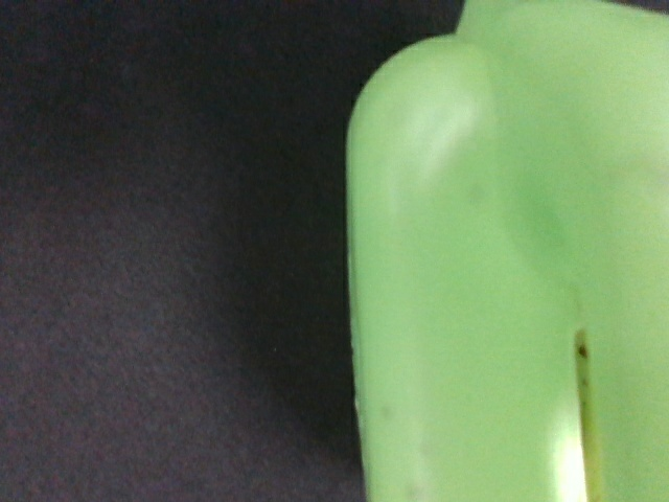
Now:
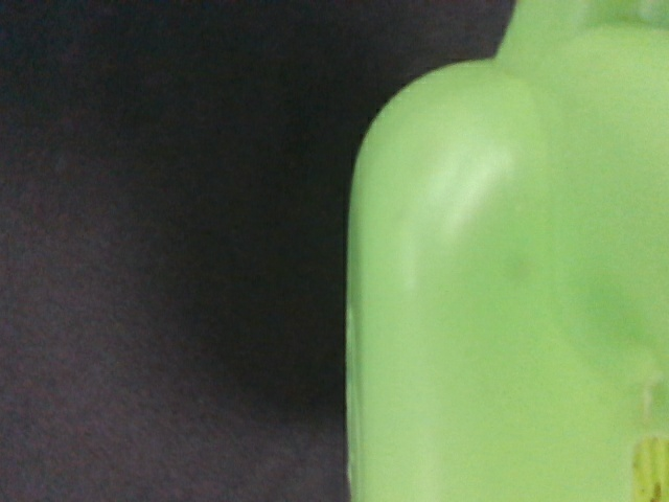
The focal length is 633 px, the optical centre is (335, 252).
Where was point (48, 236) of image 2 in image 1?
[109, 155]
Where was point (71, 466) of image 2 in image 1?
[122, 416]
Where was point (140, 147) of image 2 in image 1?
[217, 58]
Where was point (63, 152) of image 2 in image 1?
[130, 59]
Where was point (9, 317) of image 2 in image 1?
[61, 244]
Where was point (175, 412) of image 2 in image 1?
[242, 360]
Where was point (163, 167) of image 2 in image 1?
[242, 82]
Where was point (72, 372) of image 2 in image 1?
[129, 310]
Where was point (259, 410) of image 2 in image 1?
[337, 362]
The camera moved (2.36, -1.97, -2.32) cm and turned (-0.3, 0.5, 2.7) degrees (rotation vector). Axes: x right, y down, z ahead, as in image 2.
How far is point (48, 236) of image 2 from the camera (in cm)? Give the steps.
Match in image 1: (109, 155)
Lens distortion: small
Without the rotation = (109, 155) rotated by (0.3, -0.5, -2.7) degrees = (98, 162)
Parallax in y = 162 − 236 = -74 px
Pixels from centre = 162 − 252 = -90 px
Depth = (focal length × move down − pixels from centre × move ahead) ÷ parallax = (633 × (-1.97) − (-90) × (-2.32)) ÷ (-74) = (-1247.01 − 208.8) ÷ (-74) = -1455.81 ÷ (-74) = 19.7 cm
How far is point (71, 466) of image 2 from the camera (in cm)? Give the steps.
Match in image 1: (122, 416)
Lens distortion: small
Without the rotation = (122, 416) rotated by (0.3, -0.5, -2.7) degrees = (124, 423)
Parallax in x = 124 − 71 = 53 px
Pixels from centre = 124 − 335 = -211 px
Depth = (focal length × move right − pixels from centre × move ahead) ÷ parallax = (633 × 2.36 − (-211) × (-2.32)) ÷ 53 = (1493.88 − 489.52) ÷ 53 = 1004.36 ÷ 53 = 19.0 cm
